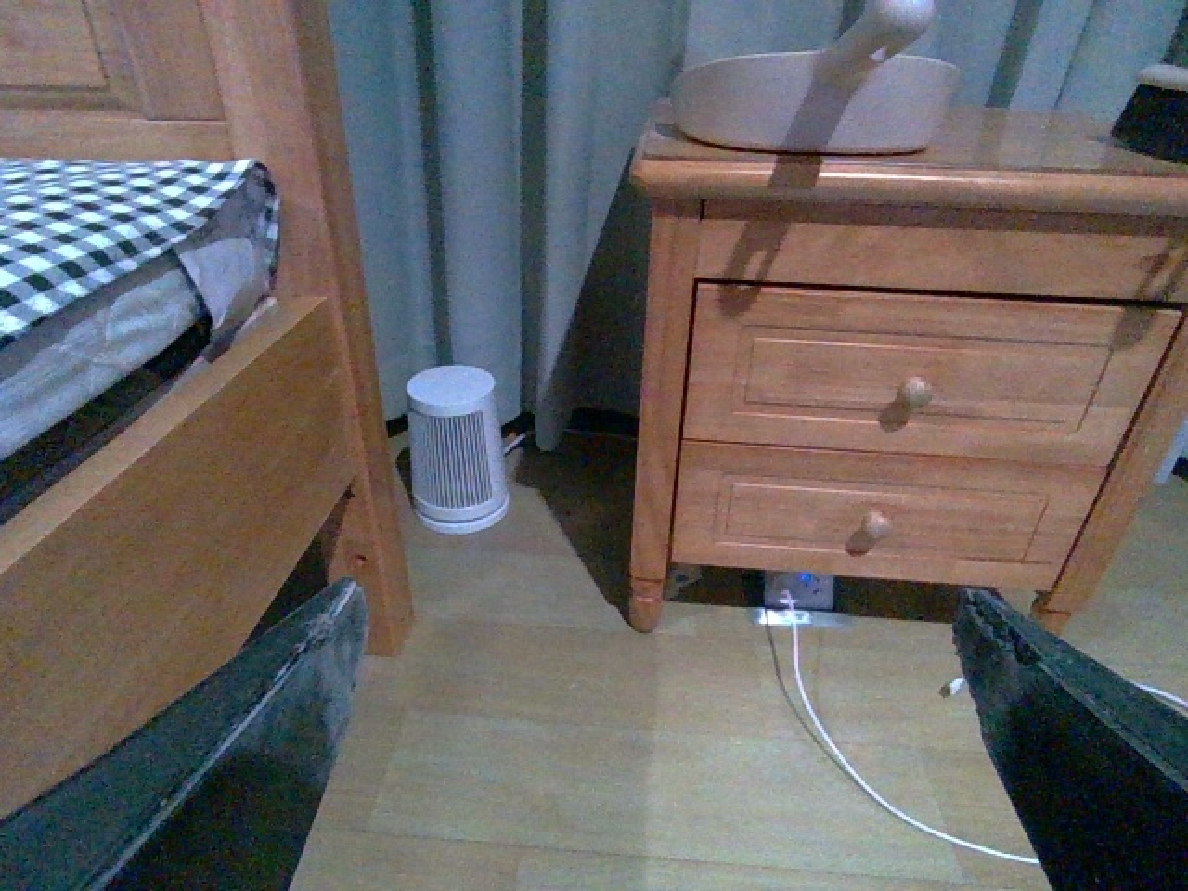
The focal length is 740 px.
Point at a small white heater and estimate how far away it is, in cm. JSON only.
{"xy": [455, 451], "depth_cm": 89.3}
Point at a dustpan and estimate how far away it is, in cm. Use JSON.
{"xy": [815, 97], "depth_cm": 53.4}
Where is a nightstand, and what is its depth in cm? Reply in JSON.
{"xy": [910, 355], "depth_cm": 62.1}
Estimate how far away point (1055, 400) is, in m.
0.626
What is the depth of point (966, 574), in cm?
73.9
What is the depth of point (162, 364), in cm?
40.8
